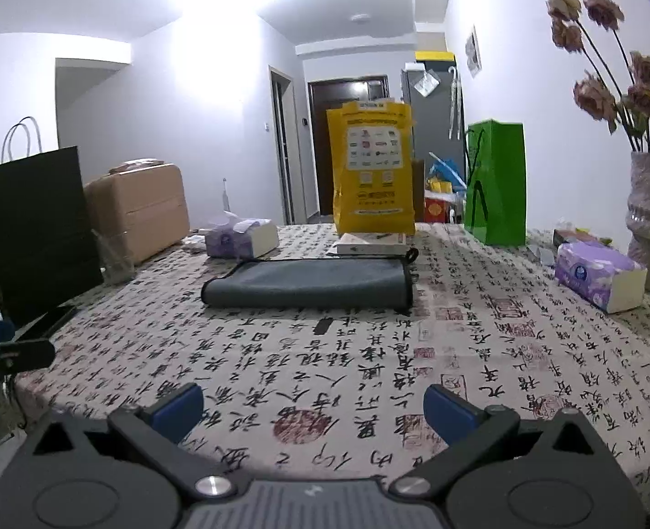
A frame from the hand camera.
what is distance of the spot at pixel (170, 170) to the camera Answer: roughly 0.861 meters
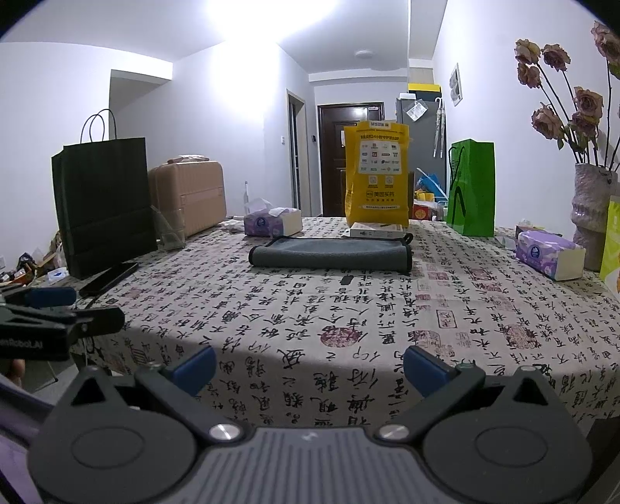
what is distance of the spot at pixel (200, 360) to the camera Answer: roughly 0.114 meters
